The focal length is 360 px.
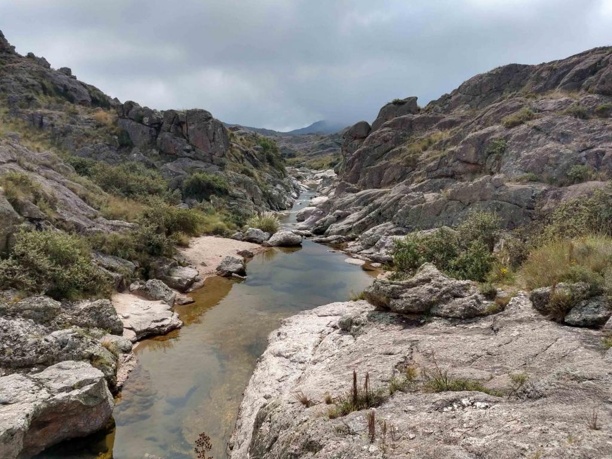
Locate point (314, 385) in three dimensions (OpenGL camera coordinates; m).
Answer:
(0.15, -2.78, -6.38)

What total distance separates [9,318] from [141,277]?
685 centimetres

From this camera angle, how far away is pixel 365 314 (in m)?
9.73

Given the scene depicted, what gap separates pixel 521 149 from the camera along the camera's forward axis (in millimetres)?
23297

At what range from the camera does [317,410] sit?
5.08m

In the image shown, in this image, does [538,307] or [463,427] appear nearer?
[463,427]

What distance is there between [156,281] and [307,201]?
3793cm

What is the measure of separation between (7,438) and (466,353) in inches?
287

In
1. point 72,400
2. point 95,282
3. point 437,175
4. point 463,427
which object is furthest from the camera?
point 437,175

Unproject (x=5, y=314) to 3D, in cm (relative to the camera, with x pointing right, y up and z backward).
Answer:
(-706, -200, -837)

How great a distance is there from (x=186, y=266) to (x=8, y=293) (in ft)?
27.5

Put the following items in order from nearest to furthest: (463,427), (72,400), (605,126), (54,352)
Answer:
(463,427)
(72,400)
(54,352)
(605,126)

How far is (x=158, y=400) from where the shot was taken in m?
8.28

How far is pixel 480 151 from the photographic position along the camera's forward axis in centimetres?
2592

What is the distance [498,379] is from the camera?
4.99 m

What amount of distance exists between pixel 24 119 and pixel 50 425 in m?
44.7

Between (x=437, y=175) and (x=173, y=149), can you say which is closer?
(x=437, y=175)

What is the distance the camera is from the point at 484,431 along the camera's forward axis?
381cm

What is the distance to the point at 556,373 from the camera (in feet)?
15.1

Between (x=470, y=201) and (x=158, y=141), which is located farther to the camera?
(x=158, y=141)

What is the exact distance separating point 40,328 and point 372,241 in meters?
19.0

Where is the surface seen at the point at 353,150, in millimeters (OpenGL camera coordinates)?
(6161, 10190, -46219)

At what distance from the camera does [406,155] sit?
33812 millimetres
